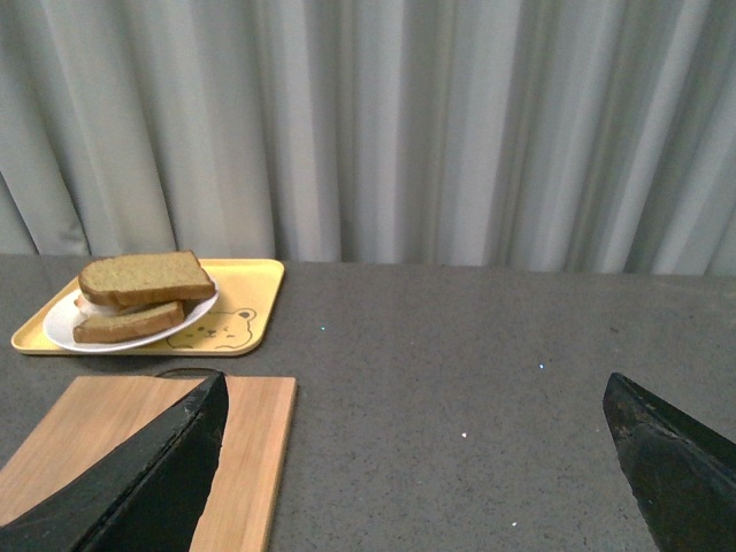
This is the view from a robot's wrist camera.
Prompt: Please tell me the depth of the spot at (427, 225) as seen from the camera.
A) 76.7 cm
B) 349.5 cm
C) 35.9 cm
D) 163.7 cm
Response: A)

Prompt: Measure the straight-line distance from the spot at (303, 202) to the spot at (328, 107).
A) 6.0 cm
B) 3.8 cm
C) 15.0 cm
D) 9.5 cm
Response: C)

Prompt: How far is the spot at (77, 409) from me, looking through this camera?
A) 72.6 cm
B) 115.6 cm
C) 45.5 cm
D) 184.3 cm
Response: C)

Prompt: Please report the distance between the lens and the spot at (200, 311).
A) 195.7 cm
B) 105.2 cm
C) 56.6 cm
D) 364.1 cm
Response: C)

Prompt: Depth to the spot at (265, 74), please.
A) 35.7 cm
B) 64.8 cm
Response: B)

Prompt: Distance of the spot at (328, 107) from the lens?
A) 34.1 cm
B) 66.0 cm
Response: B)

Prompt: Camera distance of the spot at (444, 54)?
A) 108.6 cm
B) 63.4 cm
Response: B)

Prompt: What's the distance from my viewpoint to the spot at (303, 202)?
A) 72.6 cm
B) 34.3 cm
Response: A)

